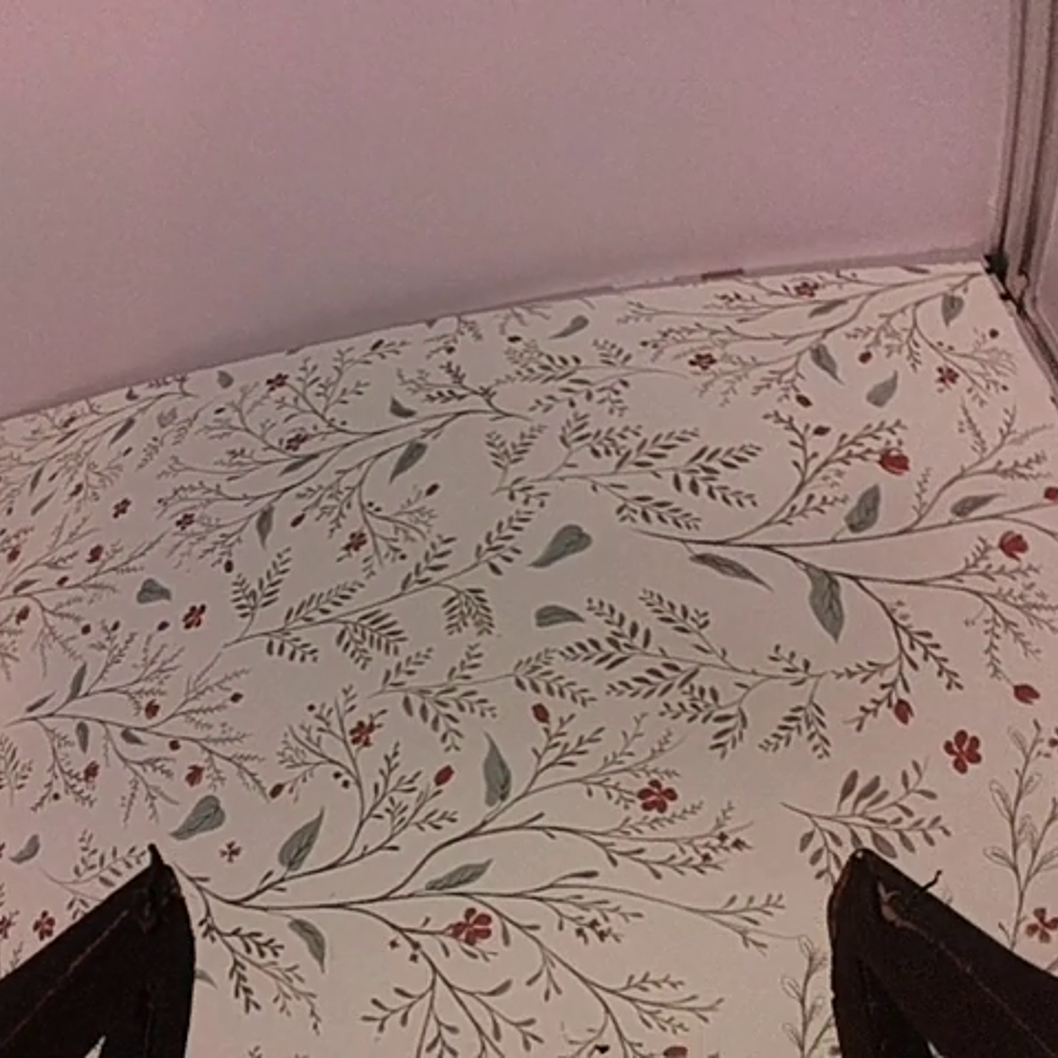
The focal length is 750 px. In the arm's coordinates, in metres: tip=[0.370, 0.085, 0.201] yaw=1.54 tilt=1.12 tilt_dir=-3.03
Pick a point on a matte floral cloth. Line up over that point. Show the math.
Matte floral cloth: pixel (508, 651)
Where the gripper would land: (656, 974)
Error right in the picture ≈ -0.053 m
Error up in the picture ≈ 0.148 m
Picture right, in the arm's axes = (cos(yaw), sin(yaw)) = (cos(1.54), sin(1.54)) = (0.031, 1.000)
Picture up, in the arm's axes = (-sin(yaw), cos(yaw)) = (-1.000, 0.031)
Move = error right × picture right + error up × picture up = -0.053 × (0.031, 1.000) + 0.148 × (-1.000, 0.031) = (-0.150, -0.048) m
Target = tip + move = (0.370, 0.085) + (-0.150, -0.048) = (0.220, 0.037) m
Distance to move = √((-0.150)² + (-0.048)²) = 0.157 m
Lined up before moving (within 0.02 m)? 0.157 ≥ 0.02, so no
